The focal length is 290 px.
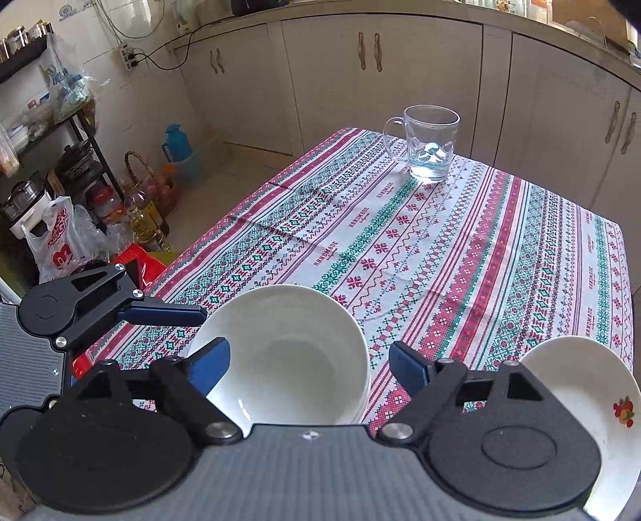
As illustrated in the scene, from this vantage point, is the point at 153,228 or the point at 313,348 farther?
the point at 153,228

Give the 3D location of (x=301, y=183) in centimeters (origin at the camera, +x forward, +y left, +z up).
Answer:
(43.6, 1.4, 13.8)

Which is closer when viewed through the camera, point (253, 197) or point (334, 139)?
point (253, 197)

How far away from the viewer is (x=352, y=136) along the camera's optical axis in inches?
20.41

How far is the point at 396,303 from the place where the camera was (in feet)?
0.923

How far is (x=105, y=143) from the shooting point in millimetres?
1218

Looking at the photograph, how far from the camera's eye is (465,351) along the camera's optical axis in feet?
0.774

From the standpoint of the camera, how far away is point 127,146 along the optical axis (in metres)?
1.327

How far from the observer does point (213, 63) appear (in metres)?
1.191

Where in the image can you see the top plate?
(581, 377)

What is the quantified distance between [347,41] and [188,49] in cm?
98.7

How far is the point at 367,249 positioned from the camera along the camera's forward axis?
1.090ft

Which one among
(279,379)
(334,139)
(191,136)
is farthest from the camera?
(191,136)

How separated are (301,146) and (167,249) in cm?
77.4

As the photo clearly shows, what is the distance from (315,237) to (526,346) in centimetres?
26.5

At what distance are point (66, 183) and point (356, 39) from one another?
4.597 ft

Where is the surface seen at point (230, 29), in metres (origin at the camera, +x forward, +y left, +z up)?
(0.956, 0.354, 1.095)

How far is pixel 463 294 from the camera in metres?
0.273
